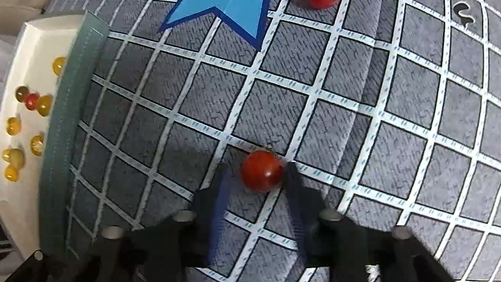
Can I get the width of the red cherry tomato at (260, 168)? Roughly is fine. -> 2 centimetres.
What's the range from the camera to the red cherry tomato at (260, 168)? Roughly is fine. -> 12 centimetres.
